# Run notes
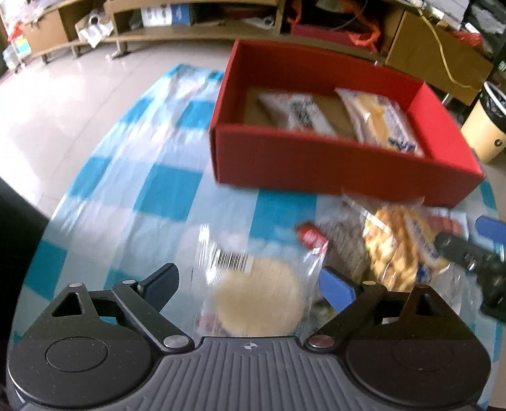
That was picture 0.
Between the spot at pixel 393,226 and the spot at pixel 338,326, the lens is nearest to the spot at pixel 338,326.
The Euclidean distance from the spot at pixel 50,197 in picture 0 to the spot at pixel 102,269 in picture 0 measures 56.9 cm.
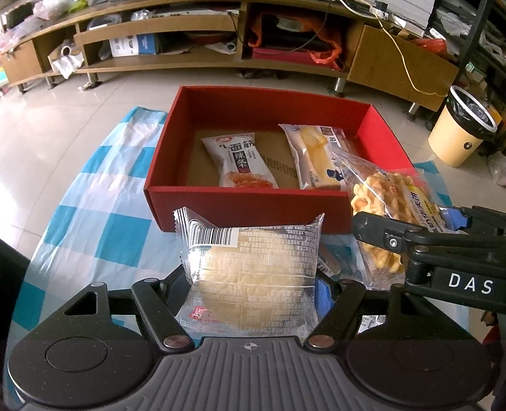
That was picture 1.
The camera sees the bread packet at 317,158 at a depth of 29.7 cm.
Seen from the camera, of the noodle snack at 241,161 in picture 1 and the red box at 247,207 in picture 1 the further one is the noodle snack.
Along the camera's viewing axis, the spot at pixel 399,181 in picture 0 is 20.0 cm out.
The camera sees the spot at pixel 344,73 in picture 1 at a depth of 79.1 cm.
